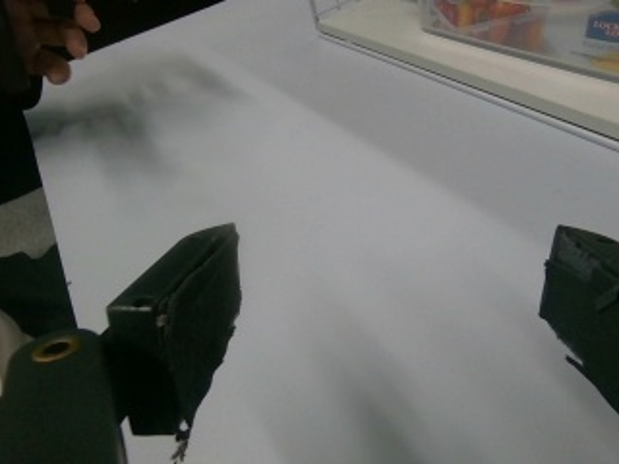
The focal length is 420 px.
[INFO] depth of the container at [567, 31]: 23.1 cm.
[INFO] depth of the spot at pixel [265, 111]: 33.5 cm.
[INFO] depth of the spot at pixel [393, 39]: 33.9 cm.
